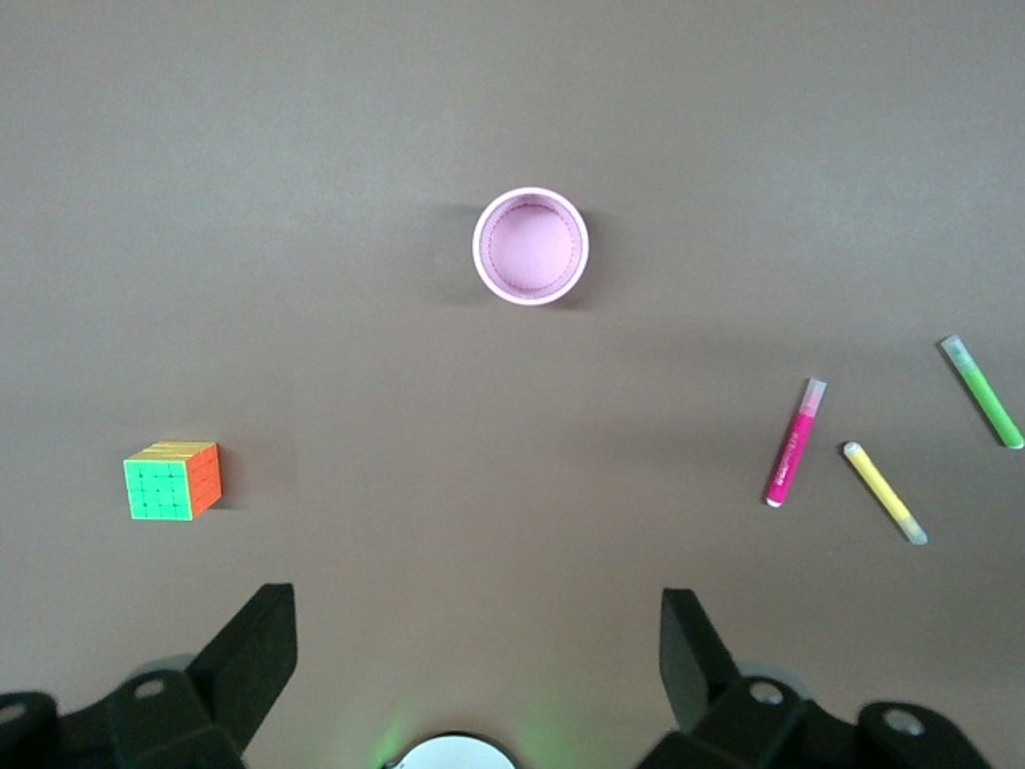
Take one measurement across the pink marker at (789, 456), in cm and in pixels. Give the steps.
Actual size: about 13.2 cm
Endpoints: (771, 506), (819, 380)
Apparent size = sqrt((819 - 771)^2 + (506 - 380)^2) = 135 px
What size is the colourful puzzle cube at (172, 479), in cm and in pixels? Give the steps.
Actual size: about 7.9 cm
Endpoints: (172, 441), (172, 519)
Apparent size = 519 - 441 = 78 px
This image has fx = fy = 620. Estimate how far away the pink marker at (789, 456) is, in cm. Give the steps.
Distance = focal length * actual size / apparent size = 620 * 13.2 / 135 = 60.6 cm
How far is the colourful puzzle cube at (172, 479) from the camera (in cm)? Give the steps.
Distance = focal length * actual size / apparent size = 620 * 7.9 / 78 = 62.8 cm
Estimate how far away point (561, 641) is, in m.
0.667
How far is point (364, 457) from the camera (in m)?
0.629
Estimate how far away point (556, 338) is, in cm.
59.6
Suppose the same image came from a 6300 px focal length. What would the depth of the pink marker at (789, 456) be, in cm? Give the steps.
Distance = focal length * actual size / apparent size = 6300 * 13.2 / 135 = 616.0 cm
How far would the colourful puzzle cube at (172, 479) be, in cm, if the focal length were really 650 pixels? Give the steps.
Distance = focal length * actual size / apparent size = 650 * 7.9 / 78 = 65.8 cm
